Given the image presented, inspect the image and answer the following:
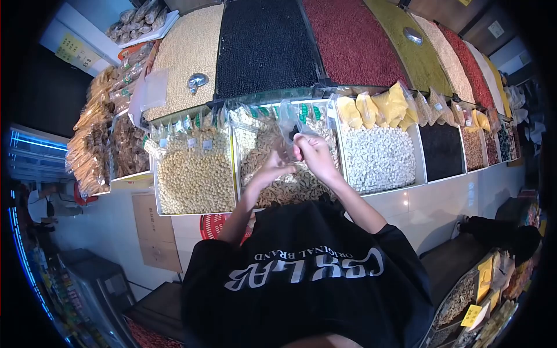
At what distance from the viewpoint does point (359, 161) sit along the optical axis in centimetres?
69.6

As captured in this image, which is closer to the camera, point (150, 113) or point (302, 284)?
point (302, 284)

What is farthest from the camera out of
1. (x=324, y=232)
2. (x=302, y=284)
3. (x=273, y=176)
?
(x=273, y=176)

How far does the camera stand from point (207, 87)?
2.046 feet

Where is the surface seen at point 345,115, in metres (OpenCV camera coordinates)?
(0.256, -0.228, 0.656)

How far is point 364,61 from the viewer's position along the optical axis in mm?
598

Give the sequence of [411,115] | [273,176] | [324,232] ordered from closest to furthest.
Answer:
[324,232]
[273,176]
[411,115]

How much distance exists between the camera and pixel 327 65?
604mm

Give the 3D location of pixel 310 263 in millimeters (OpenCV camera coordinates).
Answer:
(46, 144, 252)

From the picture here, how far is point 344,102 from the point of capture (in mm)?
654

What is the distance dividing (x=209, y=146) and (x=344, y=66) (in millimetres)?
606

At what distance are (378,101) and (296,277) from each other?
0.69 metres

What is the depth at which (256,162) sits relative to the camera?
2.291 feet

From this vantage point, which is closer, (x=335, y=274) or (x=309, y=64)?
(x=335, y=274)

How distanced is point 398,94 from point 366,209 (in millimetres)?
545

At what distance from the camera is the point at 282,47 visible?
0.59 m

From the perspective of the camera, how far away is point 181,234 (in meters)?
1.60

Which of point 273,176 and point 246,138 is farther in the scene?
point 246,138

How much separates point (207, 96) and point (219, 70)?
117 mm

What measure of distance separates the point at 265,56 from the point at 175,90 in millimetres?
404

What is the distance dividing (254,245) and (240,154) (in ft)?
1.50

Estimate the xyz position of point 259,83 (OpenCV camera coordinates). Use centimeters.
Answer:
(-8.0, -32.1, 58.1)

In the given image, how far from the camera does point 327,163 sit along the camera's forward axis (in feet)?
1.08
